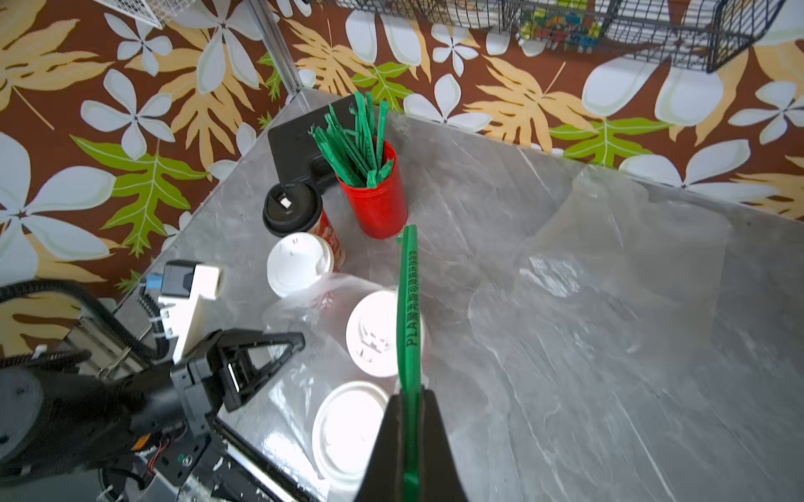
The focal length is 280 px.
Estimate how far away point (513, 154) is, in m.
0.621
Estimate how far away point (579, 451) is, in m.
0.396
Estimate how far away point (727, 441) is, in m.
0.380
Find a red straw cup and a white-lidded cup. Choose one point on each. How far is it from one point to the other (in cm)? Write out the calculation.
Red straw cup: at (378, 204), depth ≈ 47.6 cm
White-lidded cup: at (300, 257), depth ≈ 37.1 cm
Difference in the image plane ≈ 12.4 cm
Depth difference = 47.6 - 37.1 = 10.5 cm
Total distance = sqrt(difference in the image plane^2 + depth difference^2) = sqrt(12.4^2 + 10.5^2) = 16.2 cm
